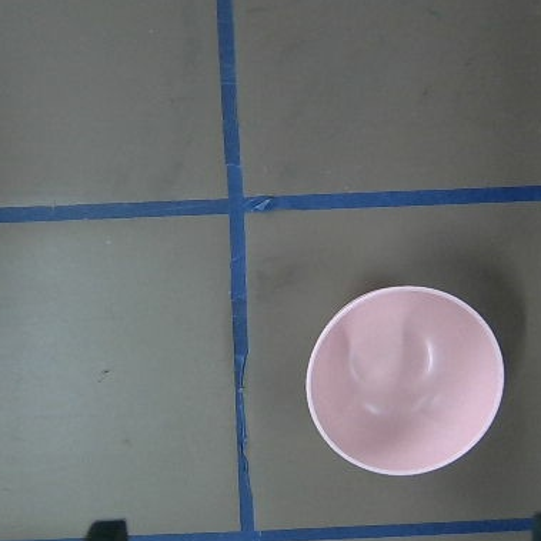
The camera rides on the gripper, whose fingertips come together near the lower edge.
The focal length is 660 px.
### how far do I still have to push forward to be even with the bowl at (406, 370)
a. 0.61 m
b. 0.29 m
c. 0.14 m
b.

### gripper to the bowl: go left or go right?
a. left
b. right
b.

